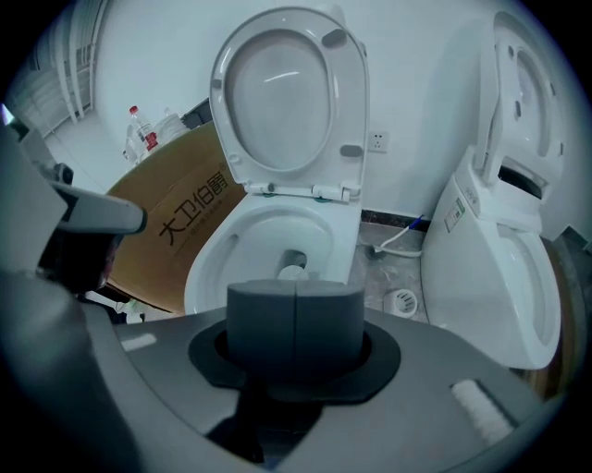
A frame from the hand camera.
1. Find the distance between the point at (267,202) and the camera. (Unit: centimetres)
39.3 centimetres
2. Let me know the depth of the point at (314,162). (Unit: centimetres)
26.9 centimetres
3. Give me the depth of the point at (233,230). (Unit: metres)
0.374 metres
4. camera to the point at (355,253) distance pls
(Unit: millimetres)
636 millimetres
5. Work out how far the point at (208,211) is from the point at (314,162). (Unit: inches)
17.6 inches
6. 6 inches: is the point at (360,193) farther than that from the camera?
yes
